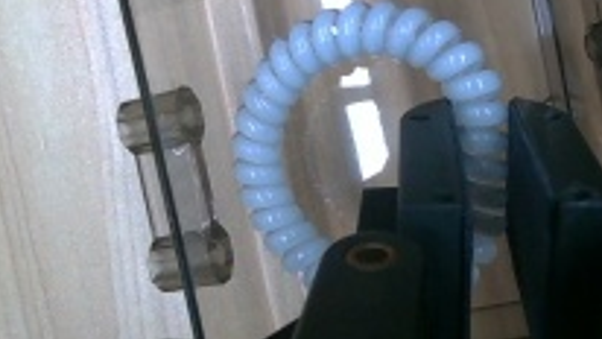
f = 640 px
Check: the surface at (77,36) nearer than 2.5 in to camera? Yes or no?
No.
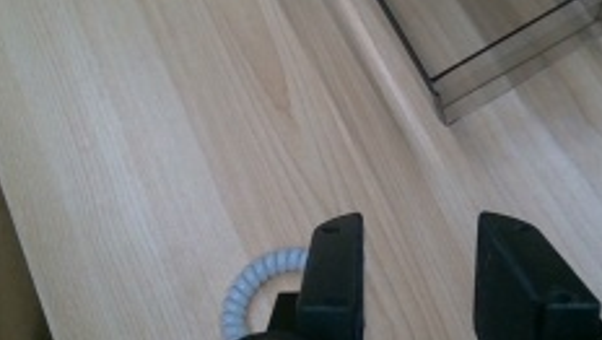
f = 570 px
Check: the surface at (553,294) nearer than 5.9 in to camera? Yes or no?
Yes.
